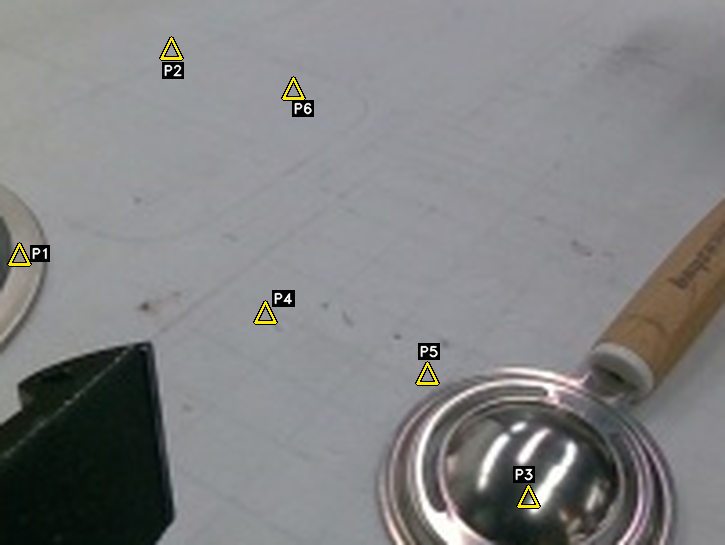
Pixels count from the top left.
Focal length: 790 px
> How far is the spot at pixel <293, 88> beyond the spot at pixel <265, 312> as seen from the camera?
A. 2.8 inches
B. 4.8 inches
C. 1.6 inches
B.
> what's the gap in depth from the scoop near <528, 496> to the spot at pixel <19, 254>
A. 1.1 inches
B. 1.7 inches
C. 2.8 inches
C.
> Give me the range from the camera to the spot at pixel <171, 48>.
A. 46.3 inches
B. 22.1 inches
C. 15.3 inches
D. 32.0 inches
C.
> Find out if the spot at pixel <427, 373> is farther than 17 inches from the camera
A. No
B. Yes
A.
